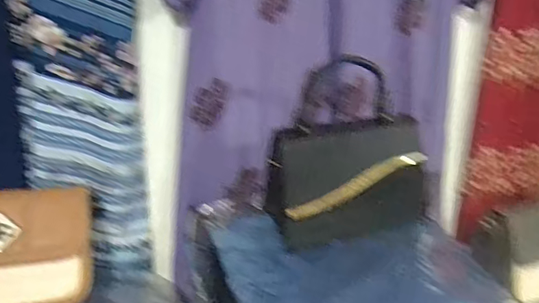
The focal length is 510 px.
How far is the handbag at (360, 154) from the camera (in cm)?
63.3
